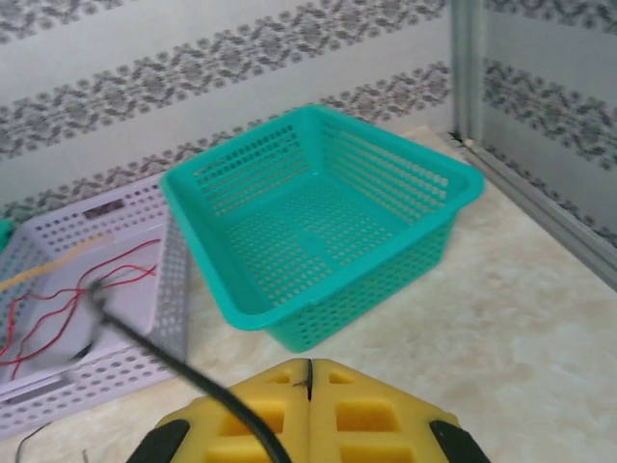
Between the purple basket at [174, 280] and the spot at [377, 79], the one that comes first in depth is the purple basket at [174, 280].
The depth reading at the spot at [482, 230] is 44 centimeters.
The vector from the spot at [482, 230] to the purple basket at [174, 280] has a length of 36 centimeters.
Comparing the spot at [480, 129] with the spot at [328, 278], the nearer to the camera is the spot at [328, 278].
